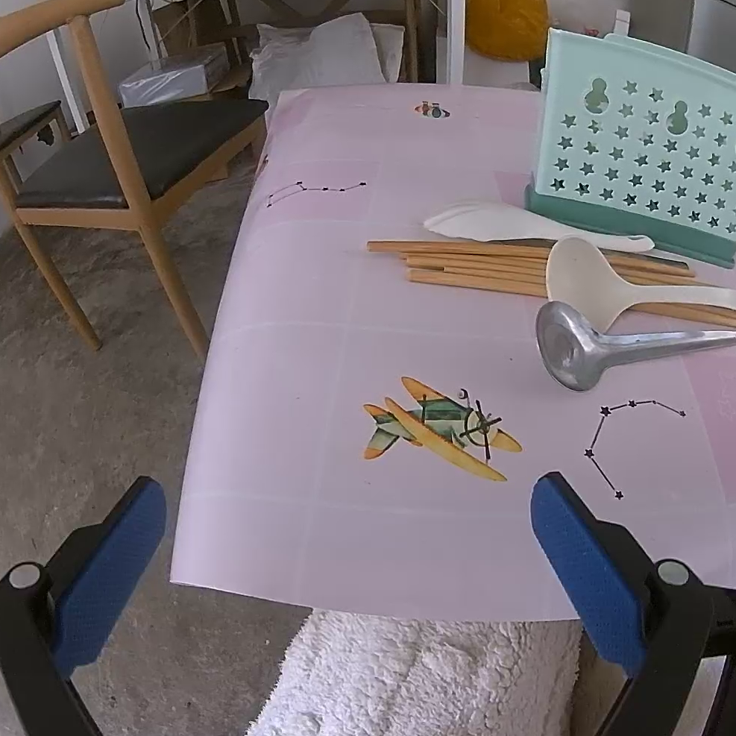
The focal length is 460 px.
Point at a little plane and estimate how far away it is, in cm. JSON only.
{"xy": [441, 429], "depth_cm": 20.5}
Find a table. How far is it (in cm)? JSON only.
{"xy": [274, 552], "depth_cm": 17.2}
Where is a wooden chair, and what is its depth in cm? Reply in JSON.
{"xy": [72, 155], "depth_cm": 66.3}
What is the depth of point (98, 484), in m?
0.713
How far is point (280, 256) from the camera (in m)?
0.298
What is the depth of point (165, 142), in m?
0.626
